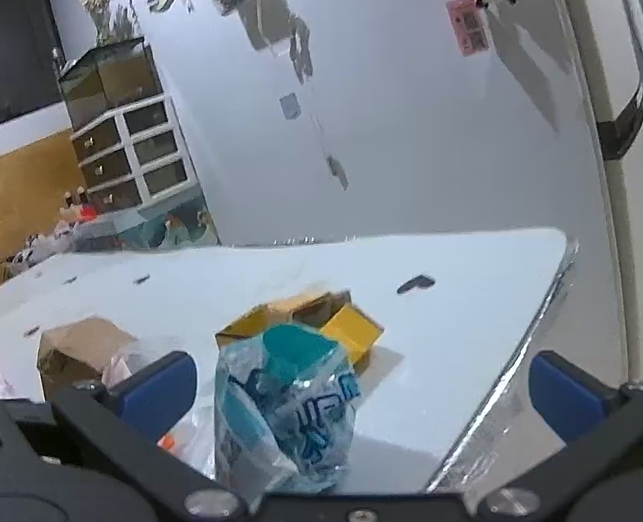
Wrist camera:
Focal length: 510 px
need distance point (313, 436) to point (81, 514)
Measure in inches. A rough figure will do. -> 6 inches
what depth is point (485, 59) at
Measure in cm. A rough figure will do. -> 83 centimeters
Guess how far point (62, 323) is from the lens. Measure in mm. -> 602 millimeters
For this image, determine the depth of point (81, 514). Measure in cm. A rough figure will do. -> 5 centimeters
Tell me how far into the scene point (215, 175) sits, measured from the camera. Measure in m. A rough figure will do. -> 1.48 meters
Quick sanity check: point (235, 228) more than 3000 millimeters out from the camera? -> no
